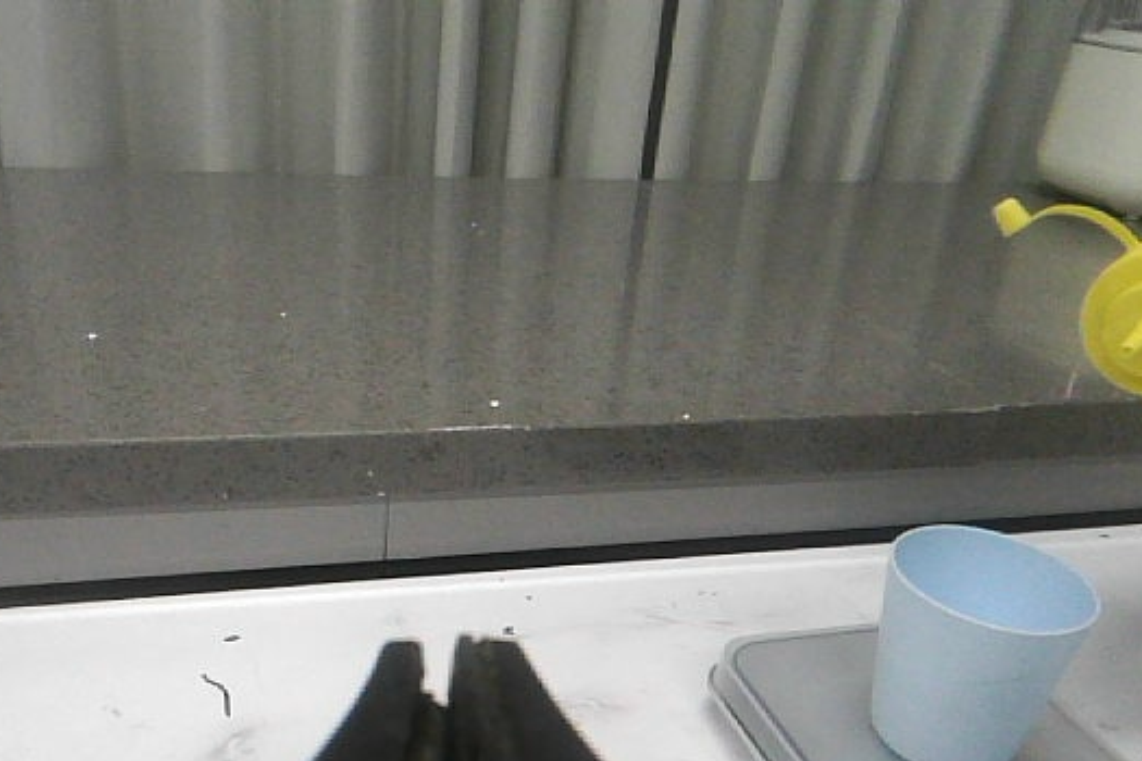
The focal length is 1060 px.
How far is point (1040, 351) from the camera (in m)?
0.75
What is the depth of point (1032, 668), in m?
0.40
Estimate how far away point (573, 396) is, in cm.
63.2
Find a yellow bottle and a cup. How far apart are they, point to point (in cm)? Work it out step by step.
Yellow bottle: pixel (1114, 325), depth ≈ 43.7 cm
Cup: pixel (936, 690), depth ≈ 42.1 cm
Gap across the image ≈ 16.6 cm
Depth gap = 43.7 − 42.1 = 1.6 cm
Straight-line distance = √(gap across the image² + depth gap²) = √(16.6² + 1.6²) = 16.7 cm
